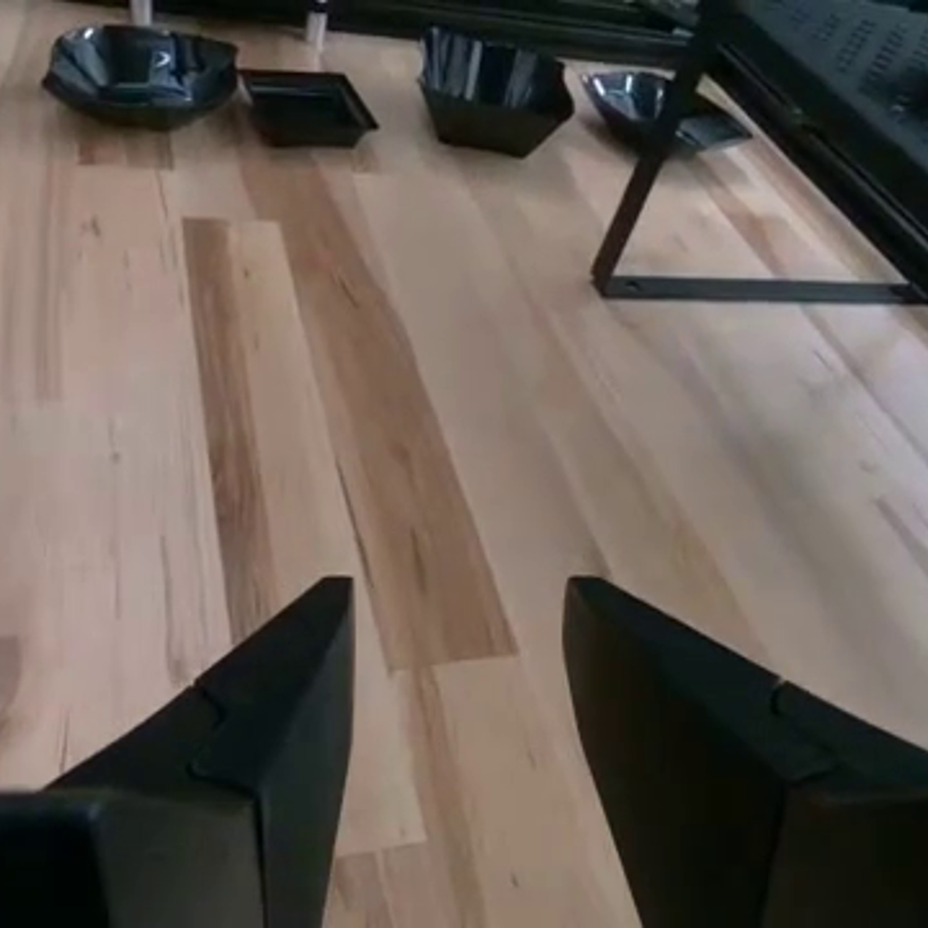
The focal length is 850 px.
In the gripper's forward direction, the gap from the tips to the glossy black mini plate near column 310, row 114 measures 0.386 metres.
To bring the tool in line with the glossy black mini plate near column 310, row 114, nudge it left.
